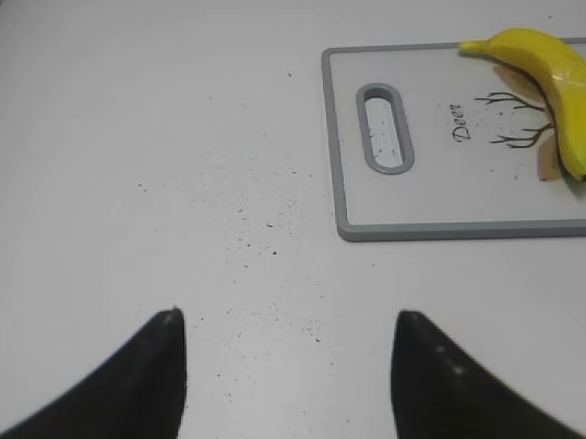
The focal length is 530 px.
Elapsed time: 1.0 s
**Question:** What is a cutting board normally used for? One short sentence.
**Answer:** It is used as a surface for cutting food.

**Question:** What is the direct line distance between the spot at pixel column 333, row 186 and the board at column 440, row 196? Tell me briefly.
**Answer:** They're about 8.3 cm apart.

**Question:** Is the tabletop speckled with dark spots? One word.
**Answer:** Yes

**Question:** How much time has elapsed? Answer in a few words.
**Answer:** 1.0 seconds

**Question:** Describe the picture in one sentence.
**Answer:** A yellow banana lies on a grey-edged cutting board with dark markings, on a speckled white surface, with two dark gripper fingers at the bottom.

**Question:** Measure how far the spot at pixel column 259, row 332 and the spot at pixel column 76, row 258 are from each other. Tell me briefly.
**Answer:** Estimated: 15.0 cm.

